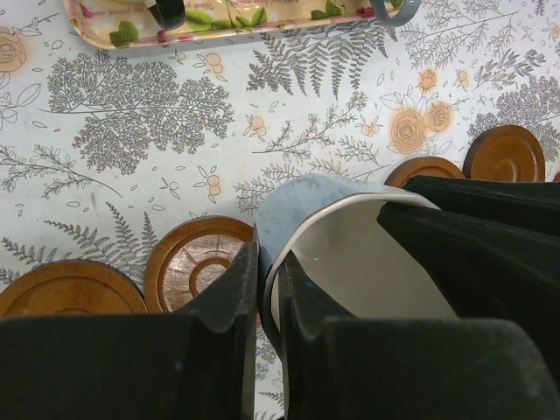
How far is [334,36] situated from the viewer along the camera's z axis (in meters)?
0.301

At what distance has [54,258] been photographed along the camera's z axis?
25.0 centimetres

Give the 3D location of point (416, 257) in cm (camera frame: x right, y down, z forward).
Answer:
(5.6, 1.7, 13.4)

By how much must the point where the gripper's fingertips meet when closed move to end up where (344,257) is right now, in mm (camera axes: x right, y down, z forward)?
(39, 6, 32)

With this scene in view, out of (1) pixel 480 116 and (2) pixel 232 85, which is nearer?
(2) pixel 232 85

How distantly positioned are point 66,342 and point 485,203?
4.91 inches

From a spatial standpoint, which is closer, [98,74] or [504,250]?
[504,250]

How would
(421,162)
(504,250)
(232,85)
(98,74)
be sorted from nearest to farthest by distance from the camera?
(504,250) < (98,74) < (232,85) < (421,162)

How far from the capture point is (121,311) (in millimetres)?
260

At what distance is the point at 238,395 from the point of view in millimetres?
69

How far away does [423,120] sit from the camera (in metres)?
0.340

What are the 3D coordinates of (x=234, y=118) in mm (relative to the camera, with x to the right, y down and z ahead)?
(-31, -77, 281)

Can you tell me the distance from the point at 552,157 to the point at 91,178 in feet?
1.618

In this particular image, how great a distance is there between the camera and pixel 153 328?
3.3 centimetres

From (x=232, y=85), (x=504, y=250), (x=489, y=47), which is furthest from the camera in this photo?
(x=489, y=47)

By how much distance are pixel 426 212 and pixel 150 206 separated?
209 mm

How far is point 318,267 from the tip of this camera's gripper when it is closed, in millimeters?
43

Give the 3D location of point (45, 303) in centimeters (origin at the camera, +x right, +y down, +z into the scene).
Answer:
(-16.3, 6.5, 24.3)

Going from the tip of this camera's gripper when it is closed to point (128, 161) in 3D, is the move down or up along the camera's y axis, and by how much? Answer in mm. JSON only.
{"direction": "up", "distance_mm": 57}

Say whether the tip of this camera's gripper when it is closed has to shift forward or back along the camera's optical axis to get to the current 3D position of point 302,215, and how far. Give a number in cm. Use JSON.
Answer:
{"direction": "back", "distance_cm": 2.8}

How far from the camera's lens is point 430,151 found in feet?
1.137

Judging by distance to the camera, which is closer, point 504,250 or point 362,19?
point 504,250

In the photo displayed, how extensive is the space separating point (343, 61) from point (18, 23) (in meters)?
0.247

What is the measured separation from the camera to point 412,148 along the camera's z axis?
0.339 metres

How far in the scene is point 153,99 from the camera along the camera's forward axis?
260 millimetres

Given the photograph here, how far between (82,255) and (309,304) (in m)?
0.230

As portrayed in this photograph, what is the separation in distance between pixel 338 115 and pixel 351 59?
51 millimetres
